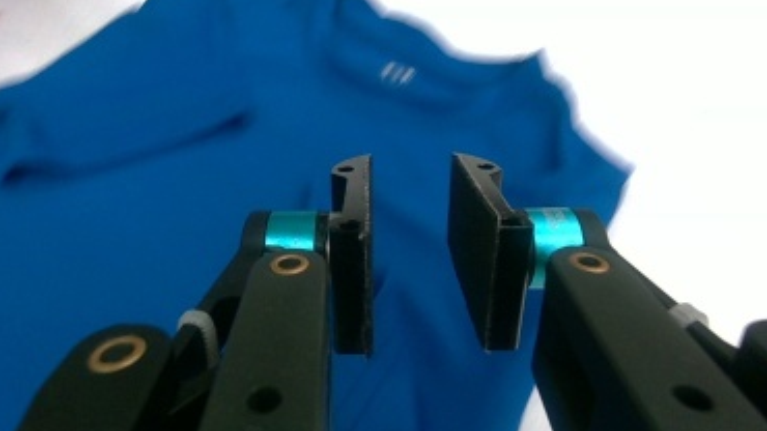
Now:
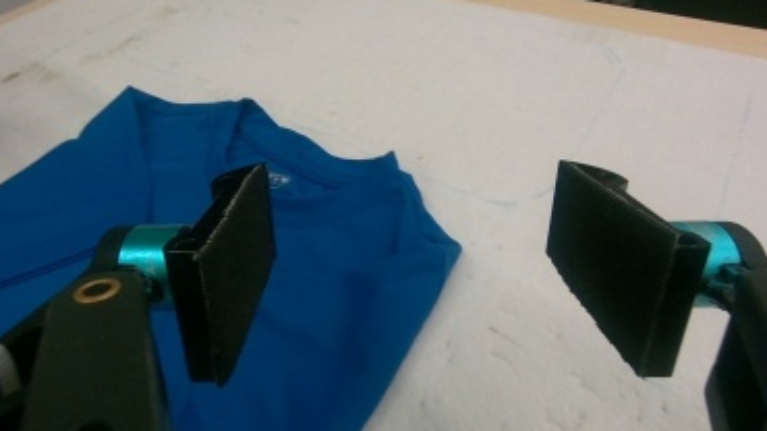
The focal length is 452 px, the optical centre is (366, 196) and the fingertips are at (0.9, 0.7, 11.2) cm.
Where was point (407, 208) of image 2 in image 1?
[564, 121]
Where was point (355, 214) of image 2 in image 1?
[497, 121]
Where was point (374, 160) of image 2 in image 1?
[512, 65]
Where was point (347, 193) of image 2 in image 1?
[483, 98]
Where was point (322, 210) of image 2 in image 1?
[455, 114]
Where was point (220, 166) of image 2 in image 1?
[326, 54]
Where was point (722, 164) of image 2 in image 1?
out of view
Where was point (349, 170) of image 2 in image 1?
[482, 75]
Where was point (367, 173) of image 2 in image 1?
[506, 78]
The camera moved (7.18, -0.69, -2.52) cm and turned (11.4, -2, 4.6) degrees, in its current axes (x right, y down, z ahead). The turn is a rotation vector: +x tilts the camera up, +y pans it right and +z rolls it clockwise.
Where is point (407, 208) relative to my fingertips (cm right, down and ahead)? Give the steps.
Match in image 1: (564, 121)
Lens distortion: small
Corrected for the turn = (564, 121) rotated by (-11.4, 2, -4.6) degrees = (577, 195)
Shift in x = 577 - 407 = 170 px
Pixels from centre = 577 - 366 = 211 px
Depth = (focal length * move right - pixels from centre * move ahead) / shift = (452 * 7.18 - 211 * (-2.52)) / 170 = (3245.36 - (-531.72)) / 170 = 3777.08 / 170 = 22.2 cm
Right of the camera = (x - centre x) * depth / focal length = (407 - 366) * 22.2 / 452 = 2.0 cm
Down from the camera = (y - centre y) * depth / focal length = (208 - 196) * 22.2 / 452 = 0.6 cm
Offset = (right, down, depth) - fingertips = (2.0, 0.6, 22.2) - (0.9, 0.7, 11.2) = (1.1, -0.1, 11.0) cm
Between the fingers? no
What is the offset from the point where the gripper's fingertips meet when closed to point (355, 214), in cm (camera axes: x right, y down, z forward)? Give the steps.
Match in image 1: (497, 121)
Lens distortion: small
Corrected for the turn = (497, 121) rotated by (-11.4, 2, -4.6) degrees = (509, 200)
Shift in x = 509 - 355 = 154 px
Pixels from centre = 509 - 366 = 143 px
Depth = (focal length * move right - pixels from centre * move ahead) / shift = (452 * 7.18 - 143 * (-2.52)) / 154 = (3245.36 - (-360.36)) / 154 = 3605.72 / 154 = 23.4 cm
Right of the camera = (x - centre x) * depth / focal length = (355 - 366) * 23.4 / 452 = -0.6 cm
Down from the camera = (y - centre y) * depth / focal length = (214 - 196) * 23.4 / 452 = 0.9 cm
Offset = (right, down, depth) - fingertips = (-0.6, 0.9, 23.4) - (0.9, 0.7, 11.2) = (-1.5, 0.2, 12.2) cm
Between the fingers? no
